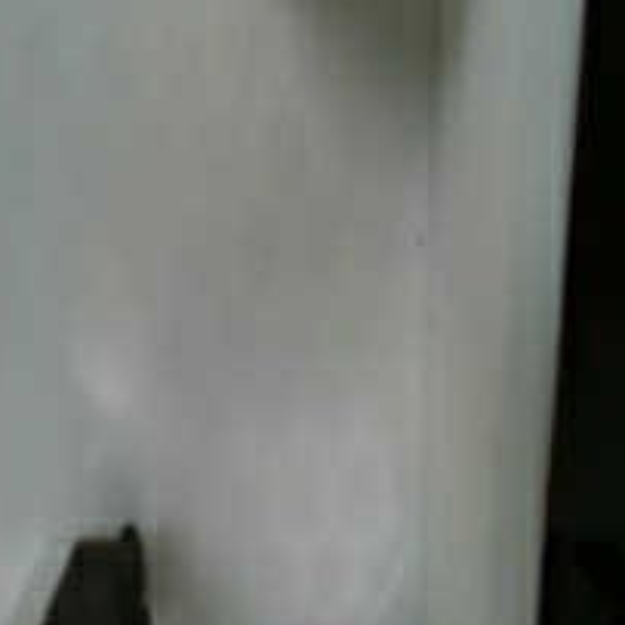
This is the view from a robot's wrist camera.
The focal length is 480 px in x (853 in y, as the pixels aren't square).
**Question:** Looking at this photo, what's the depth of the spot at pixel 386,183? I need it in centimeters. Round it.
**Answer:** 8 centimeters

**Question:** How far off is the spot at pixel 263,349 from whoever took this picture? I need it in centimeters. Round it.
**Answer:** 8 centimeters

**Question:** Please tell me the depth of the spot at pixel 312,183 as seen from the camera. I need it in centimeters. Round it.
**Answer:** 8 centimeters

